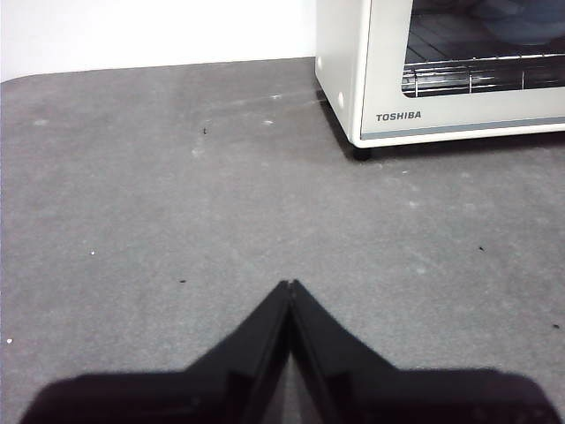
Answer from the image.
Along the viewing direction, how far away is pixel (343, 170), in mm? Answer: 392 mm
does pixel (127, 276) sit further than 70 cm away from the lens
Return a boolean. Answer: false
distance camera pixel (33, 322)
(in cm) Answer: 25.5 cm
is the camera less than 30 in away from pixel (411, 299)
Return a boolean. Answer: true
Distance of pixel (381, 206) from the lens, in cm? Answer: 34.4 cm
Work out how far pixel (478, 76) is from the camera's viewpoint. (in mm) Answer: 350 mm
